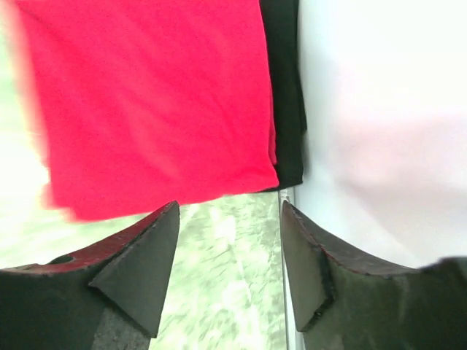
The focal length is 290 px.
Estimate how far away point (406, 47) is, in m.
0.16
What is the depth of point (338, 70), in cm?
23.5
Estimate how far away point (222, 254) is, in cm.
32.5
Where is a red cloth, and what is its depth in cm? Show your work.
Position in the image: (153, 89)
Edge pixels: (41, 112), (268, 72)
Size in pixels = √((268 − 41)² + (112 − 72)²) = 230 px
Real size ≈ 21.9 cm
Distance from the camera = focal length × real size ÷ size in pixels = 290 × 21.9 ÷ 230 = 27.6 cm
